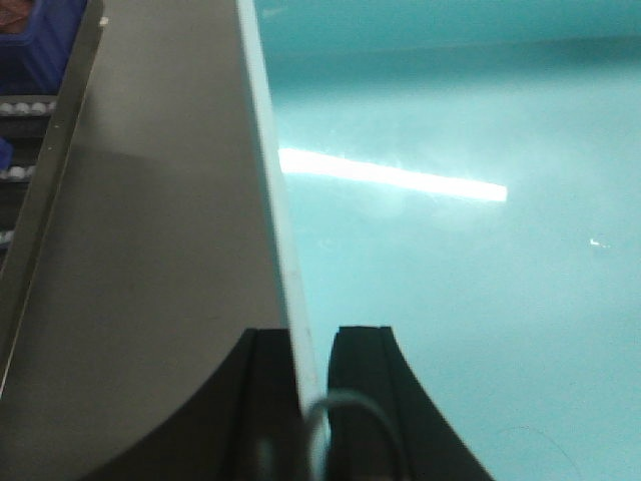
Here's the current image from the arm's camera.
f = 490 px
Q: distance from camera to the aqua bin at <451, 251>? Measure in mm. Tell me briefly.
A: About 216 mm.
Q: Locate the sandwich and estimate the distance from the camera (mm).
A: This photo doesn't show any sandwich.
Q: need distance point <433, 340> to point <351, 97>
Measure in mm. Tell me briefly.
A: Looks like 154 mm.
